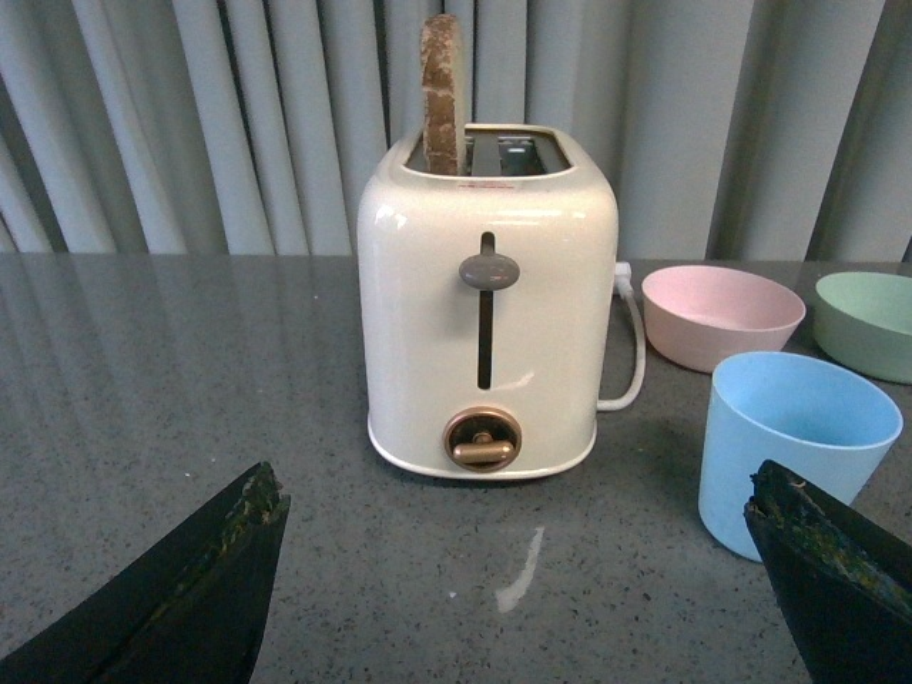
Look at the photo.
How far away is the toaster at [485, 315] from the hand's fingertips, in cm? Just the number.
15.3
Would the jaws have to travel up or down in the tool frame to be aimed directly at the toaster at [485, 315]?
down
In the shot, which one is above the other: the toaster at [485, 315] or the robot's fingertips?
the toaster at [485, 315]
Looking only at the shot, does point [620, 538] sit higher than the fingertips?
no
